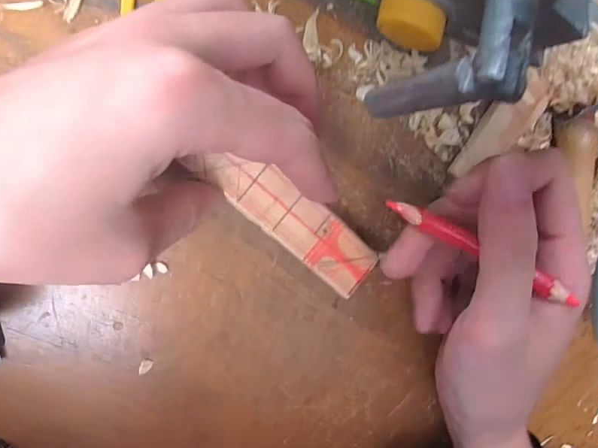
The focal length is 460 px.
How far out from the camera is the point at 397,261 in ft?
0.574

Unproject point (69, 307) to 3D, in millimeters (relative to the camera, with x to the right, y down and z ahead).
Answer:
(-96, 34, 175)

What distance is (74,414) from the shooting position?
18.0 centimetres

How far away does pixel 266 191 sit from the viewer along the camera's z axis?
0.181m

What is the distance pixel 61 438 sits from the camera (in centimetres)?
17.9

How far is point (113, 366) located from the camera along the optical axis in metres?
0.183

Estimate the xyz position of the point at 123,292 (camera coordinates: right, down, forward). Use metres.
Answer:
(-0.073, 0.028, 0.182)

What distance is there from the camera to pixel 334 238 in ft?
0.628

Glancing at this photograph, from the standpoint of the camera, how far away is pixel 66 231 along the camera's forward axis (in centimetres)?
9.8

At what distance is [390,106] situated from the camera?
205 millimetres

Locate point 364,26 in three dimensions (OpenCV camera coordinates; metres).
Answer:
(0.034, -0.089, 0.196)

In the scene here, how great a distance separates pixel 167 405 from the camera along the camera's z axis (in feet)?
0.631
